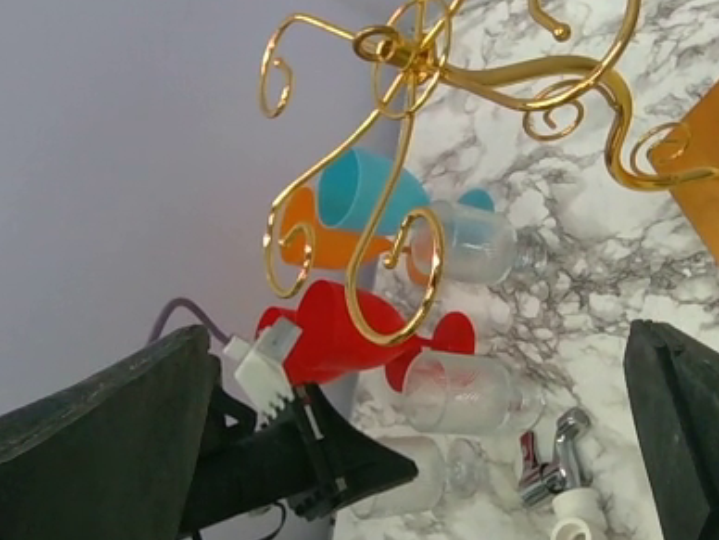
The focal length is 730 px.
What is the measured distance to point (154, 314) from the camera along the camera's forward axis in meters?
0.864

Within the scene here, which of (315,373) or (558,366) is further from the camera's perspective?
(315,373)

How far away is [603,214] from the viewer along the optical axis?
62.0 centimetres

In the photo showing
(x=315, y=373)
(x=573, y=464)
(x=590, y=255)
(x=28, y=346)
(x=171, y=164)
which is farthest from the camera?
(x=171, y=164)

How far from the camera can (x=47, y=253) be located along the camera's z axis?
0.809 metres

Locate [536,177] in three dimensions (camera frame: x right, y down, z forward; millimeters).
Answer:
(176, -92, 705)

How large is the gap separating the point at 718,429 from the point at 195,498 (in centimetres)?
49.2

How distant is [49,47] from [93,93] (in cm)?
6.2

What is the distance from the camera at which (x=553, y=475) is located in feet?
1.939

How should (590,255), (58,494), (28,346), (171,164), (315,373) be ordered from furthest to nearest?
(171,164) → (28,346) → (315,373) → (590,255) → (58,494)

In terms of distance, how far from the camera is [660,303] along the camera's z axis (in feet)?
1.810

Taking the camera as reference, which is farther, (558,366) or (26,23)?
(26,23)

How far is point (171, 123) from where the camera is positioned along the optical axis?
2.835 feet

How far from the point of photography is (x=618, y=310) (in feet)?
1.930

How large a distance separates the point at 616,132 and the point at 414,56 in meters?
0.133

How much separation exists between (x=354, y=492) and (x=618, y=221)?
12.32 inches

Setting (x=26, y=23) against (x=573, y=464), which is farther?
(x=26, y=23)

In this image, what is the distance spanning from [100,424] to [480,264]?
1.933 ft

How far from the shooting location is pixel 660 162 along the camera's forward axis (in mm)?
544

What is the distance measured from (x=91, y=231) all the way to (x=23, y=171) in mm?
90

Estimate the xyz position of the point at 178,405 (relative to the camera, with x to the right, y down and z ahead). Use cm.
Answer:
(-3.2, 2.4, 13.7)

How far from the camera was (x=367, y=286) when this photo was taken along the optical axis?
952 millimetres

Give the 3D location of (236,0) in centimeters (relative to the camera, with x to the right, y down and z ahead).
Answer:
(-14.8, -32.7, 89.5)
